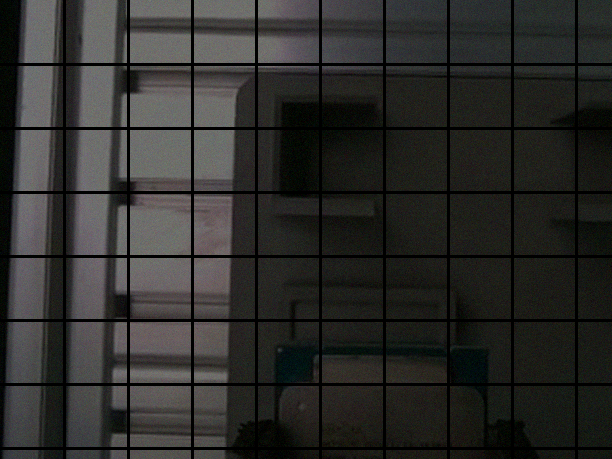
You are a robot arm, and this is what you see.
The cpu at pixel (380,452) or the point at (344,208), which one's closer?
Comparing the point at (344,208) and the cpu at pixel (380,452), the smaller distance from the camera belongs to the cpu at pixel (380,452).
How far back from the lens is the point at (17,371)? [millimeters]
From the lens, the point at (17,371) is about 271 mm away.
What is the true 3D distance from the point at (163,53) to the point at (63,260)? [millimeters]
A straight line from the point at (163,53) to the point at (63,260) would be 81 mm long.
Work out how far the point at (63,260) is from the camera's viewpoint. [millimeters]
The distance from the camera to the point at (63,260) is 271 mm.
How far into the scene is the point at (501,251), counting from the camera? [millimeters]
The distance from the camera to the point at (501,251) is 254 mm.
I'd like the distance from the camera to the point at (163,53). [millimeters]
The camera's distance to the point at (163,53) comes out to 266 mm.
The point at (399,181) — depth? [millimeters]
The depth at the point at (399,181) is 255 mm.
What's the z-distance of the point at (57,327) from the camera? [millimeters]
The z-distance from the camera to the point at (57,327) is 272 mm.
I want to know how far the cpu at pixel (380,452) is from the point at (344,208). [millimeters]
The real-world distance between the cpu at pixel (380,452) and the point at (344,208) is approximately 80 mm.
